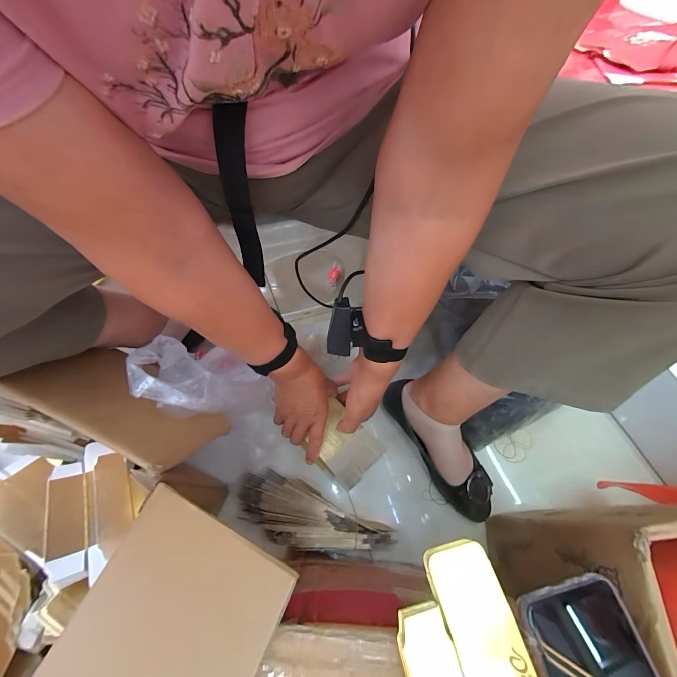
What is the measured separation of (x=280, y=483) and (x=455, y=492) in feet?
0.902

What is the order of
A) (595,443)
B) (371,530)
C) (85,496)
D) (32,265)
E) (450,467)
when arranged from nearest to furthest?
1. (32,265)
2. (85,496)
3. (371,530)
4. (450,467)
5. (595,443)

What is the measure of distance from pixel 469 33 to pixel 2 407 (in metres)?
0.669

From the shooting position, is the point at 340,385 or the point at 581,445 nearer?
the point at 340,385

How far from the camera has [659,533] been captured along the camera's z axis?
0.938 ft

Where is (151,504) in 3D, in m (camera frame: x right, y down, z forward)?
(-0.175, 0.154, 0.296)

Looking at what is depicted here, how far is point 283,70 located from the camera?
0.685 feet

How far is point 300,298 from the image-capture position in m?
0.718

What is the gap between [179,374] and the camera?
1.225ft

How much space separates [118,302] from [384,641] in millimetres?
493

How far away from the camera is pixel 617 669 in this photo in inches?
10.37

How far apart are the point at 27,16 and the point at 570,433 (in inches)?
34.76

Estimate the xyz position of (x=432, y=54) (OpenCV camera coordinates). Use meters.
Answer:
(0.051, -0.156, 0.174)

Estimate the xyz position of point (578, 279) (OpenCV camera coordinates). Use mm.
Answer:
(213, -53, 282)

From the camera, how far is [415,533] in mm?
527

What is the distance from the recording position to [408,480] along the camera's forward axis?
1.868 ft

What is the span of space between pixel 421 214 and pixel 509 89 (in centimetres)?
9.9

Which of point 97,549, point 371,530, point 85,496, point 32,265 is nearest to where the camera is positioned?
point 32,265

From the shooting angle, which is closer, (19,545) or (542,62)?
(542,62)

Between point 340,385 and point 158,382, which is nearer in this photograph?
point 158,382

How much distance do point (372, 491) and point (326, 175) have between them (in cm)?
50.3

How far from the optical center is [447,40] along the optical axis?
0.160m

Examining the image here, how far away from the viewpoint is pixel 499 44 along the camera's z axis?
147 mm
